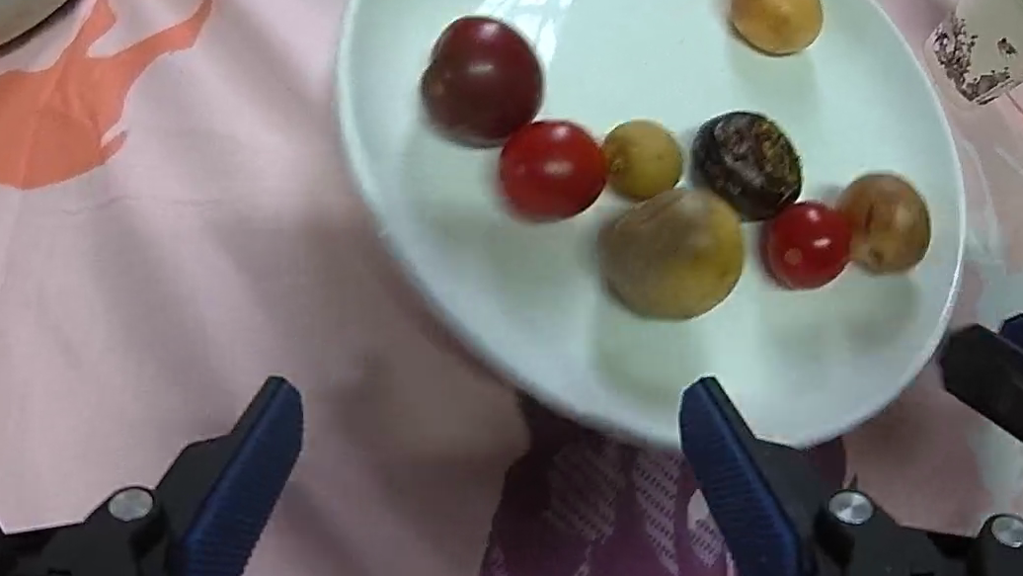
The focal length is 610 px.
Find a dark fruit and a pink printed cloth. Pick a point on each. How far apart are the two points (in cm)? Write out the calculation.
Dark fruit: pixel (480, 88), depth ≈ 17.9 cm
Pink printed cloth: pixel (20, 276), depth ≈ 16.4 cm
Gap across the image ≈ 17.0 cm
Depth gap = 17.9 − 16.4 = 1.5 cm
Straight-line distance = √(gap across the image² + depth gap²) = √(17.0² + 1.5²) = 17.1 cm
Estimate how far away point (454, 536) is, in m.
0.159
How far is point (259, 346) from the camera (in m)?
0.171
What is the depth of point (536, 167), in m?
0.177
